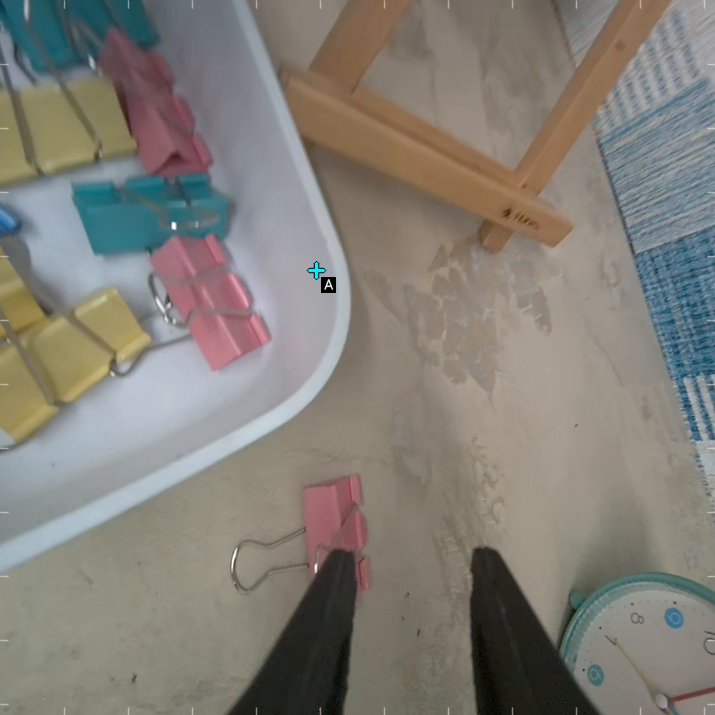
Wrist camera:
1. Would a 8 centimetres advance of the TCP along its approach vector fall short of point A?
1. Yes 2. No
1.
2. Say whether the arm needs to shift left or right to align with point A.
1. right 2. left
2.
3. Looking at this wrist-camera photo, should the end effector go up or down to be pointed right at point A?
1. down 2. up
2.
